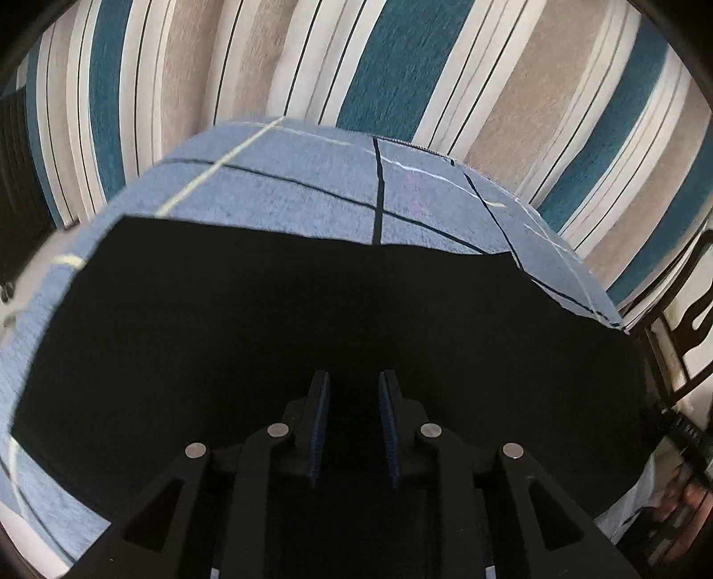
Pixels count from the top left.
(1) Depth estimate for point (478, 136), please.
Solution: Approximately 0.418 metres.
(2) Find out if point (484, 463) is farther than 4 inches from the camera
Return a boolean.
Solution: False
